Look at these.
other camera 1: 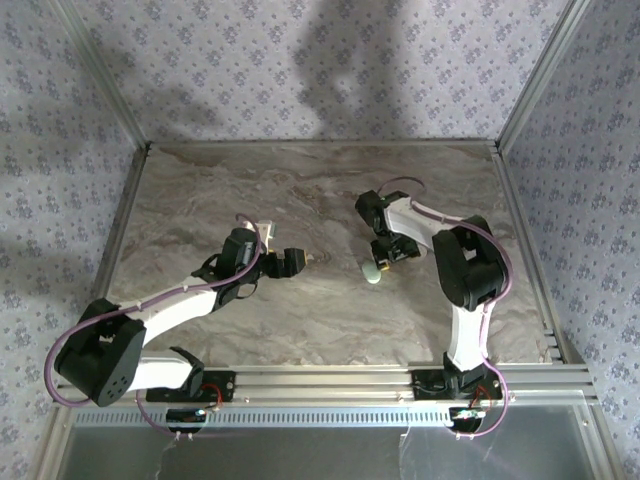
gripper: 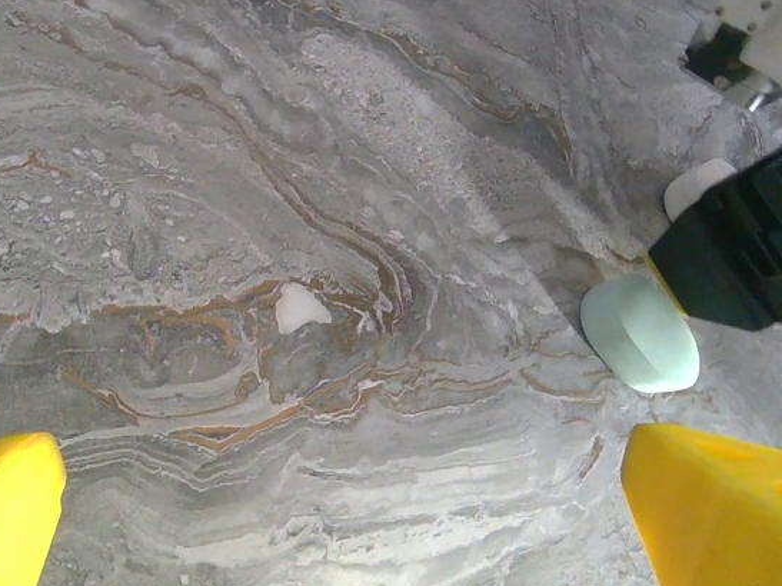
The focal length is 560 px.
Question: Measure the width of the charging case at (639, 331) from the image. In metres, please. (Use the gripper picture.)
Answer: 0.060 metres

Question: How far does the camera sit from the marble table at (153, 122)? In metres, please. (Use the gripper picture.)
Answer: 0.200 metres

